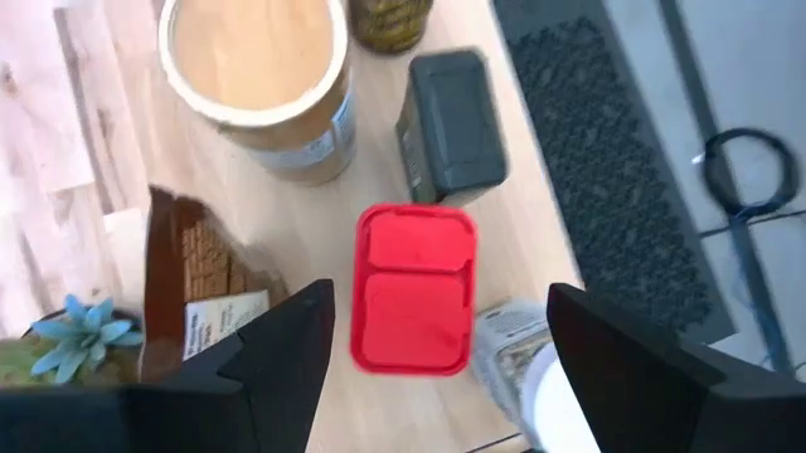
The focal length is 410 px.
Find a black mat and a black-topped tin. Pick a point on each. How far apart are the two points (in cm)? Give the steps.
Black mat: at (605, 164), depth ≈ 59.6 cm
Black-topped tin: at (454, 120), depth ≈ 16.1 cm
Offset across the image ≈ 27.9 cm
Depth offset = 59.6 − 16.1 = 43.5 cm
Total distance = √(offset across the image² + depth offset²) = √(27.9² + 43.5²) = 51.7 cm
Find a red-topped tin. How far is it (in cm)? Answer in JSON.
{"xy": [413, 290], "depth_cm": 13.5}
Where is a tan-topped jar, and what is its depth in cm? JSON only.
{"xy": [258, 63], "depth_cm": 12.8}
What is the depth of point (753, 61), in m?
1.259
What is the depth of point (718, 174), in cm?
121.7
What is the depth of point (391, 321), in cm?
13.4
